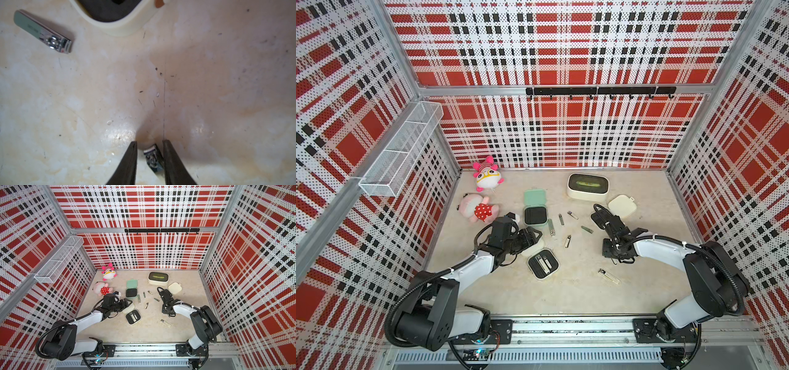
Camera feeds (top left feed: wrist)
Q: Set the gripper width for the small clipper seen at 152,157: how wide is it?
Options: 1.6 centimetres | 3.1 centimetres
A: 1.6 centimetres
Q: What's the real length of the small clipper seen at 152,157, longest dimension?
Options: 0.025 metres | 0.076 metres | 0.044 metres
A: 0.025 metres
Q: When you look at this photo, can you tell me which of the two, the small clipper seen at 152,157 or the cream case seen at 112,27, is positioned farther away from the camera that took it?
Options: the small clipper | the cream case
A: the small clipper
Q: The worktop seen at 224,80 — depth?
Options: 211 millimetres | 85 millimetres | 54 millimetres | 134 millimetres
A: 85 millimetres
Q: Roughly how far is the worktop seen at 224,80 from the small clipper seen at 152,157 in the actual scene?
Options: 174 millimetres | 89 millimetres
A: 89 millimetres
